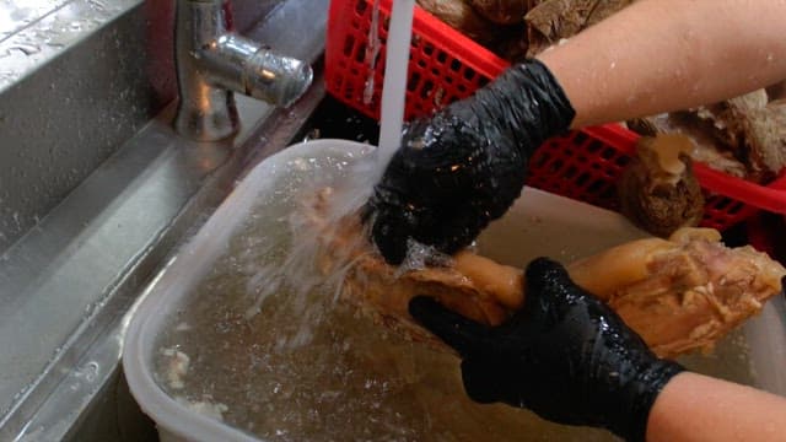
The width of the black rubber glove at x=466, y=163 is 8.7 centimeters.
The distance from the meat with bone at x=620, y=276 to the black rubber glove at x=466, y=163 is 14.1 centimeters.
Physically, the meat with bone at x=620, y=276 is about 33.1 centimeters in length.
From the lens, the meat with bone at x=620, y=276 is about 87.1 centimeters away.
